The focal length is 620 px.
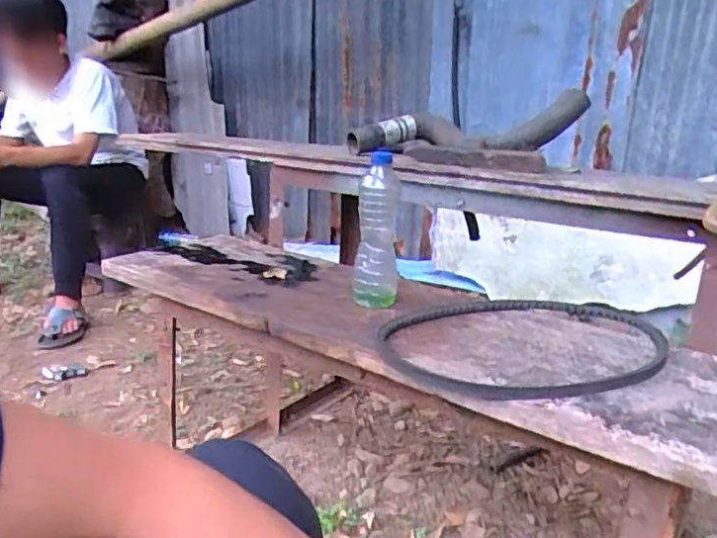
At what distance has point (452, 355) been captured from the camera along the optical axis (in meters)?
0.773

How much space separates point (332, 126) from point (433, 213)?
23.59 inches

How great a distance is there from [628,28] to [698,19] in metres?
0.166

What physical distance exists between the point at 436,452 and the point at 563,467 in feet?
0.878

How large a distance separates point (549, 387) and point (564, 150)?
1454 mm

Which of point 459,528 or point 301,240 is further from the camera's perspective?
point 301,240

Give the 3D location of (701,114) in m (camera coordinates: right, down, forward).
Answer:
(0.932, -0.422, 1.755)

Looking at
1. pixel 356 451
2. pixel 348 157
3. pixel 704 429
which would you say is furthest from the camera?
pixel 356 451

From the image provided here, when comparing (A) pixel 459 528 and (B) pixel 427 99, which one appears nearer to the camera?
(A) pixel 459 528

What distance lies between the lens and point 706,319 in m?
0.857

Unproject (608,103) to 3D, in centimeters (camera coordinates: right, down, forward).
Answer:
(72.1, -47.9, 184.4)

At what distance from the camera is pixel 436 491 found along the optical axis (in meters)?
1.243

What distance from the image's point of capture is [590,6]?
70.56 inches

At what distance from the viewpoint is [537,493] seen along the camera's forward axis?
1267mm

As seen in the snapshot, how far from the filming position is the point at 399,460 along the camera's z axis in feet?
4.391

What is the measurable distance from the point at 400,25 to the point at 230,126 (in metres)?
0.842

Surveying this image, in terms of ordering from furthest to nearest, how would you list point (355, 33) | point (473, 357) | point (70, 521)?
point (355, 33), point (473, 357), point (70, 521)

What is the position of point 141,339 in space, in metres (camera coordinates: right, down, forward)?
(-0.651, 0.213, 1.822)

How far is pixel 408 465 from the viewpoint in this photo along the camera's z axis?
1.323 meters

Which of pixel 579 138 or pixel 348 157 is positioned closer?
pixel 348 157

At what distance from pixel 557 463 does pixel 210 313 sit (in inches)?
33.49

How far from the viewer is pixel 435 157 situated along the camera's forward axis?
101.5cm

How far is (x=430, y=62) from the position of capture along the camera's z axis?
8.494 feet
